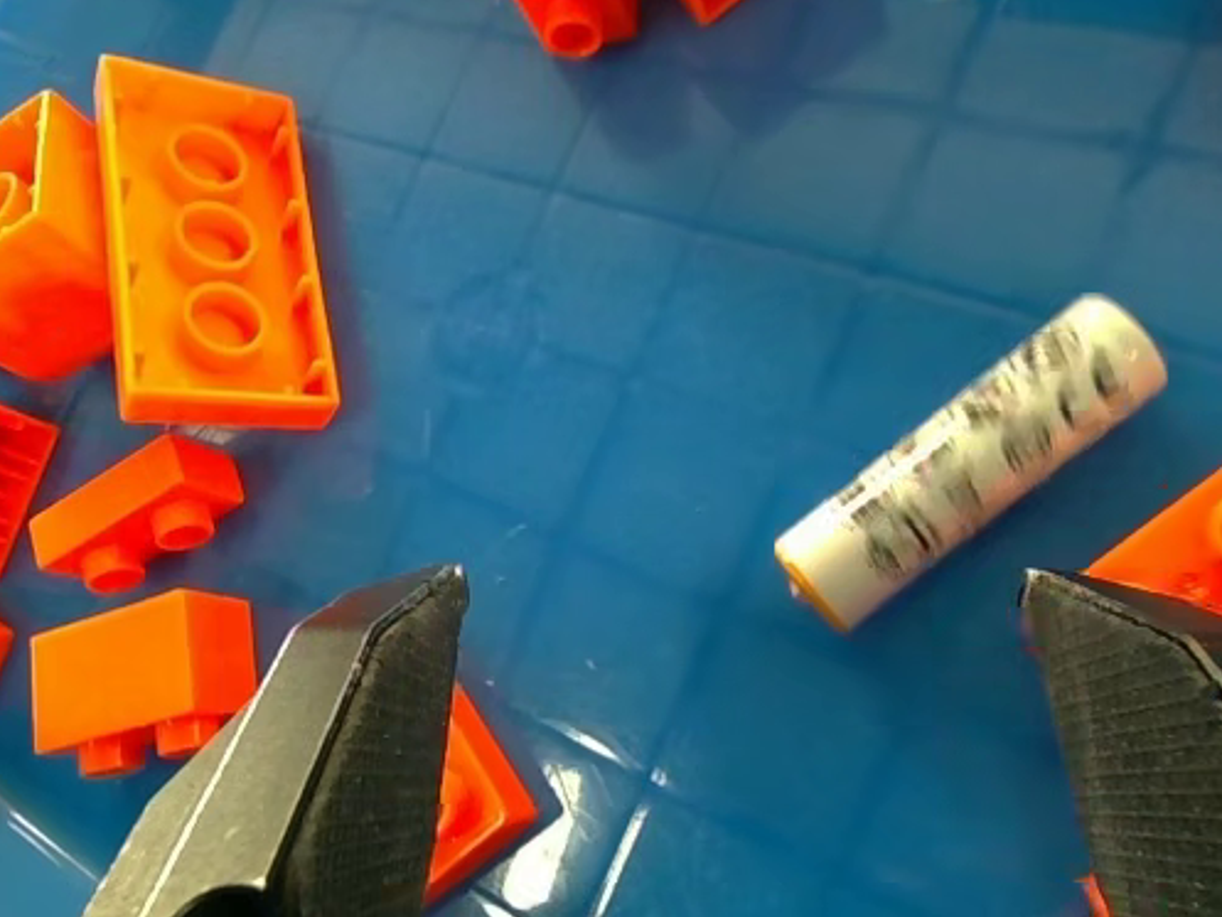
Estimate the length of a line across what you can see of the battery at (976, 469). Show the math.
Actual size: about 1.5 cm
Edges: (933, 413), (1005, 506)
Apparent size = sqrt((1005 - 933)^2 + (506 - 413)^2) = 118 px
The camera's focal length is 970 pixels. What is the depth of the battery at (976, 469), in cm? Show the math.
Depth = focal length * actual size / apparent size = 970 * 1.5 / 118 = 12.3 cm
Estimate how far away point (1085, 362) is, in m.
0.115
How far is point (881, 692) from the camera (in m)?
0.129
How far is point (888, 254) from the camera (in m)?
0.141
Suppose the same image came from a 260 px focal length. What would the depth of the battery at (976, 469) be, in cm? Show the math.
Depth = focal length * actual size / apparent size = 260 * 1.5 / 118 = 3.3 cm
